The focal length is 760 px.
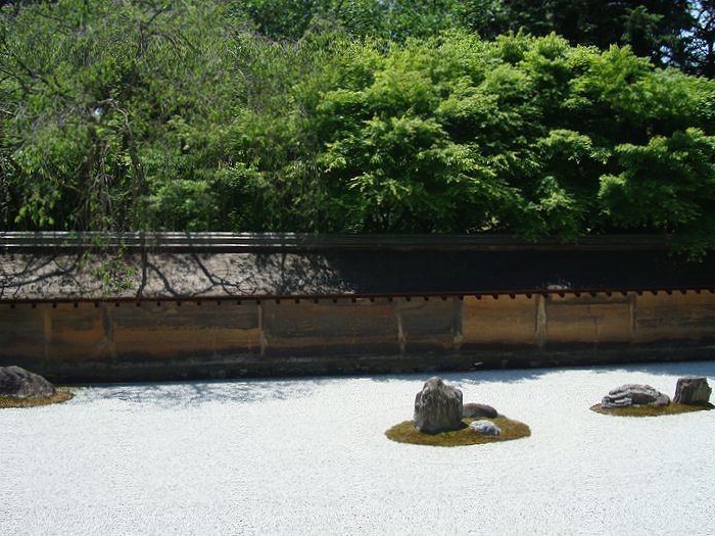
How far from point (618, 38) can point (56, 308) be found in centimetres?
2114

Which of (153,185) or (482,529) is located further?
(153,185)

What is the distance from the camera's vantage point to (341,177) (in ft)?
53.4

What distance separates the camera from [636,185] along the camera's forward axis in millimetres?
16091

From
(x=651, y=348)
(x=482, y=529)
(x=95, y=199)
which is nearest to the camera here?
(x=482, y=529)

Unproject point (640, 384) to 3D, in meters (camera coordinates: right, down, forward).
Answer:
(4.87, 2.00, 13.06)

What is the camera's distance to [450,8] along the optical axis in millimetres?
29544

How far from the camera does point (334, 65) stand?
16637mm

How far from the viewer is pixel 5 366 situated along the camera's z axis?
13.7 m

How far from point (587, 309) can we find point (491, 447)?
7.18 m

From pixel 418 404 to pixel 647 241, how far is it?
957 cm

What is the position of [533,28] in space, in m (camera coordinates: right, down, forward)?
(6.25, -8.52, 26.95)

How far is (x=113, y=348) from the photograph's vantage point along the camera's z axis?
14138 mm

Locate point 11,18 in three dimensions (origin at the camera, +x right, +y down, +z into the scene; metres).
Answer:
(-7.07, -5.09, 15.44)

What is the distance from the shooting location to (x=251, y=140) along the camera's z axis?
15320 millimetres

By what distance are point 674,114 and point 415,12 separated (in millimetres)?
14352

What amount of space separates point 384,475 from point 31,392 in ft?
22.9

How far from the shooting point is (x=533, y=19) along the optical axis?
88.6 ft

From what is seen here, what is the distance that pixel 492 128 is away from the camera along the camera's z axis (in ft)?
54.9

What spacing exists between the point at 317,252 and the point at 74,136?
5570mm

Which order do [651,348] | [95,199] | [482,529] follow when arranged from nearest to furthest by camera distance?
[482,529]
[95,199]
[651,348]

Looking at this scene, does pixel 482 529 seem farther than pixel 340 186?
No
